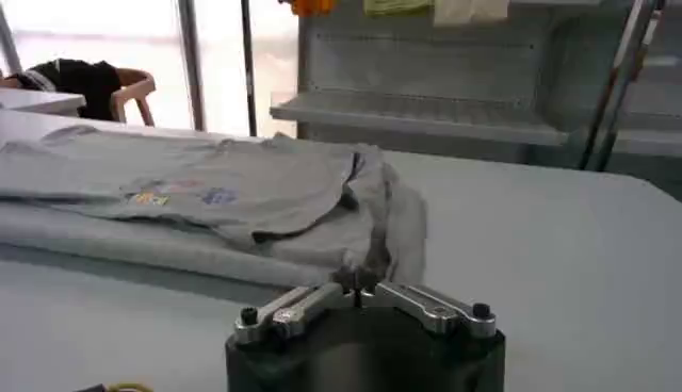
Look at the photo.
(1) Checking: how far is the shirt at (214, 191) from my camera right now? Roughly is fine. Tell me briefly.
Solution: The range from the camera to the shirt at (214, 191) is 40 cm.
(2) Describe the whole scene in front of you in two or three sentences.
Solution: A grey garment with a small colourful print lies on a pale table, with your metal gripper fingers right at its edge. Behind the table are grey shelves with some cloth items at the top, and bright windows. A wooden chair with something black draped over it stands at the back left.
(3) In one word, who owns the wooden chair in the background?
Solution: Unknown
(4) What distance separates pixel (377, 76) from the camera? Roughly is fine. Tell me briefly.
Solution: Pixel (377, 76) is at a depth of 139 cm.
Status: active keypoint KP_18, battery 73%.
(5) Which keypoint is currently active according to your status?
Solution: The active keypoint is KP_18.
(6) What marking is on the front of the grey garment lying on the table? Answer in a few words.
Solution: Small colourful print
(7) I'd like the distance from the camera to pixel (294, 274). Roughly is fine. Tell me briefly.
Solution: The camera sees pixel (294, 274) at a depth of 26 cm.
